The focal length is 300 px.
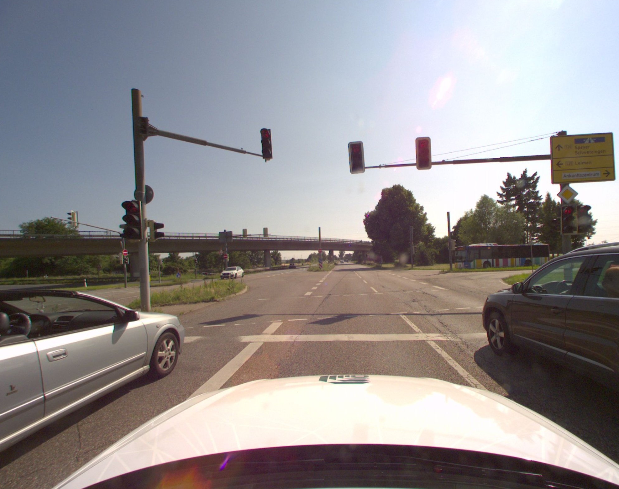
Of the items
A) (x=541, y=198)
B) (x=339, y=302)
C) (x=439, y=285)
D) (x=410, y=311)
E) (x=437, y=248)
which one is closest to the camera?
(x=410, y=311)

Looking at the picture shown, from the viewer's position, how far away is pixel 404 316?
775 centimetres

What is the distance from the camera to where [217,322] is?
8006mm

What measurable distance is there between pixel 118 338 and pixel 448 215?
32.9m

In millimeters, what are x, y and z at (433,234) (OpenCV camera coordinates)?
(21761, -1729, 51294)

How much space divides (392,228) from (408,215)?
364cm

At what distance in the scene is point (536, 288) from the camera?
147 inches

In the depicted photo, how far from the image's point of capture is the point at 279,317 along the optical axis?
833 centimetres

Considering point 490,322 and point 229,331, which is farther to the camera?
point 229,331

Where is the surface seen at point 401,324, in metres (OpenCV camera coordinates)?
(2.19, 1.85, 6.86)

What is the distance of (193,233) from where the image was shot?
5785cm

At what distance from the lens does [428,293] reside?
12.8 metres

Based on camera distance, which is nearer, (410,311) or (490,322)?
(490,322)

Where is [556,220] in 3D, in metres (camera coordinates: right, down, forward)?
(42.02, -4.02, 47.88)

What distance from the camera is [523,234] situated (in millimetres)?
54093

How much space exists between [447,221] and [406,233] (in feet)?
71.1

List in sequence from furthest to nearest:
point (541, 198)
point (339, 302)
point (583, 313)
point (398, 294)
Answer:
1. point (541, 198)
2. point (398, 294)
3. point (339, 302)
4. point (583, 313)

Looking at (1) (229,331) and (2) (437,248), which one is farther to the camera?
(2) (437,248)

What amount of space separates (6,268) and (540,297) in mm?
109110

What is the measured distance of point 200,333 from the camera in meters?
6.91

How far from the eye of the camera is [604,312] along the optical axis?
2.63 meters

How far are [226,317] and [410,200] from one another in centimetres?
4944

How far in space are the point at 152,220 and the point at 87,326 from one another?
255 inches
